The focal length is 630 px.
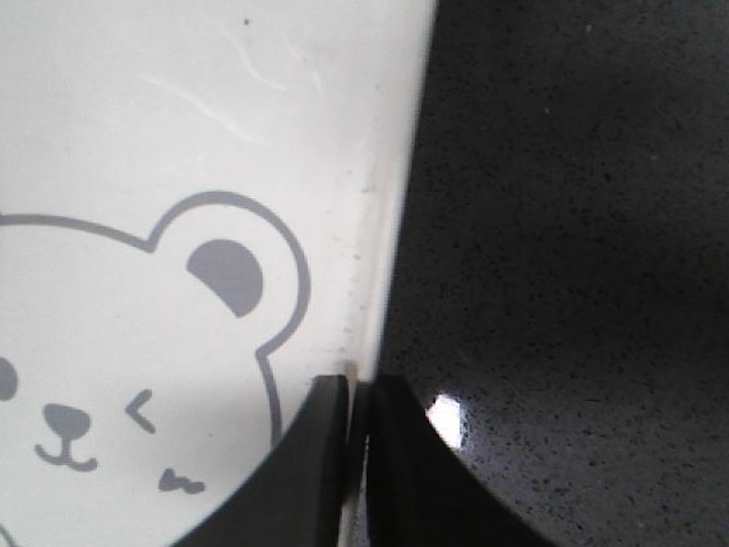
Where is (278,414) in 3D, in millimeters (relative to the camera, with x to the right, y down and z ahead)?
(-20, 32, 145)

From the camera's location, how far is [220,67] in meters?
0.13

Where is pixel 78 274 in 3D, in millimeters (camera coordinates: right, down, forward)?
(-66, 0, 147)

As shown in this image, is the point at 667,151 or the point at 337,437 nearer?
the point at 337,437

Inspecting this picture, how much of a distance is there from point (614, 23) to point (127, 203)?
21.1 cm

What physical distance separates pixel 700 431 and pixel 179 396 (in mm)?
214

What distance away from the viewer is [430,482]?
81mm

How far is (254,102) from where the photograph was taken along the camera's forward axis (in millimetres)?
136

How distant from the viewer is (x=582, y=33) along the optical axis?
25.8cm

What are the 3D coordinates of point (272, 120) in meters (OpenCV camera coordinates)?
(-0.020, -0.033, 0.138)

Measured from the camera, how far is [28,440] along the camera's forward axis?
0.15 meters

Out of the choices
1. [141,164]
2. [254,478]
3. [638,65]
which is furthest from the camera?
[638,65]

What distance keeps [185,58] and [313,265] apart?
0.05m

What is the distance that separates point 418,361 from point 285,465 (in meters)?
0.19

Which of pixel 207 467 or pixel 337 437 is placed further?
pixel 207 467

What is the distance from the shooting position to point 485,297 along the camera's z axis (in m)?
0.27

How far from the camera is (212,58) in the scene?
13.3 centimetres

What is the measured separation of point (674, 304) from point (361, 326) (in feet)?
0.56

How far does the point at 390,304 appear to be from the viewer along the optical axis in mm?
271

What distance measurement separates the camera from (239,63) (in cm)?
13.3

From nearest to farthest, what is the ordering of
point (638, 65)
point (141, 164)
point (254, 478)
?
point (254, 478), point (141, 164), point (638, 65)

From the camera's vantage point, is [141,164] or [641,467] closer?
[141,164]

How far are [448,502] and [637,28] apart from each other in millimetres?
242
